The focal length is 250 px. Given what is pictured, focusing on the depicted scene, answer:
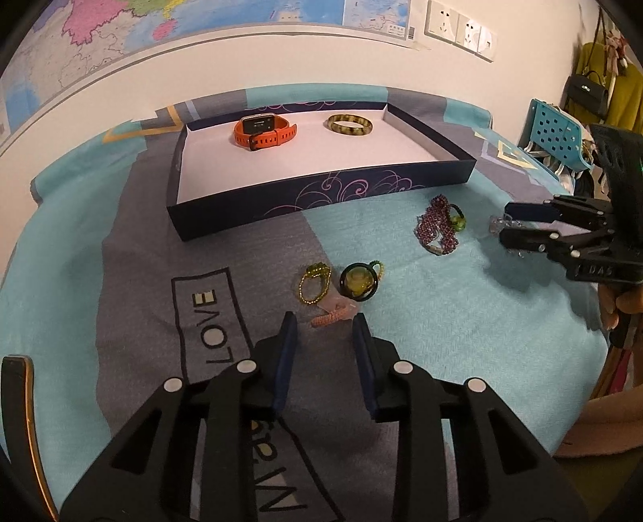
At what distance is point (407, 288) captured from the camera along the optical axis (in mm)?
148

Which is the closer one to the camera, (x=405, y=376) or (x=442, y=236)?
(x=405, y=376)

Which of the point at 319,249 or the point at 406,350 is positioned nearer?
the point at 406,350

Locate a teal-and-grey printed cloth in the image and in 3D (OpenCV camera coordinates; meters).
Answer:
[442, 361], at (0.066, 0.057, 0.117)

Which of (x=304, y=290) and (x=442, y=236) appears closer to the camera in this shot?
(x=304, y=290)

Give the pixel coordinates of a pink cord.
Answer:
(331, 317)

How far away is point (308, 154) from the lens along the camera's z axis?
24.2cm

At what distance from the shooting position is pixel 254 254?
0.16 m

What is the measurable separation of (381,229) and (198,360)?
149 millimetres

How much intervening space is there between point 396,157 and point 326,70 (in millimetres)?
224

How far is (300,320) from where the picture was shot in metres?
0.13

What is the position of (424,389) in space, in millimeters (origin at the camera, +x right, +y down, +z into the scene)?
(31, 40, 64)

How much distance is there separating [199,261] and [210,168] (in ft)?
0.39

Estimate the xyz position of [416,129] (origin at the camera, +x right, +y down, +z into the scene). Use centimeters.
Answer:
(12.8, -17.8, 28.8)

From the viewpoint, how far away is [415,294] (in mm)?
145

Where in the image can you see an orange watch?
(263,131)

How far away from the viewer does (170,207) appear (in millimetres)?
135

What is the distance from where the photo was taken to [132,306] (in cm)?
12.1

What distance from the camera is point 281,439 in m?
0.09

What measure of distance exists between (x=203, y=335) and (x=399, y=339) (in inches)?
4.21

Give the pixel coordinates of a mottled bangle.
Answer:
(348,124)

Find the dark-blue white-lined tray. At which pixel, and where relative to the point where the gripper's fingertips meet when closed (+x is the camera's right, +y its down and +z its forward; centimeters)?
[321,197], offset (-0.1, -8.2, 5.3)
